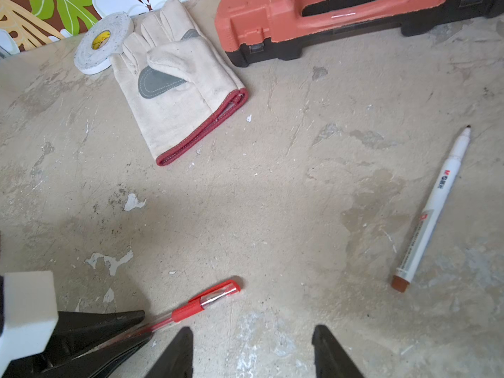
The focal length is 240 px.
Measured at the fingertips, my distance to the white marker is six inches.
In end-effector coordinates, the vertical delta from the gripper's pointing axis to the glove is three inches up.
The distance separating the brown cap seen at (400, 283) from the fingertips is five inches.
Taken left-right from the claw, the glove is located three inches left.
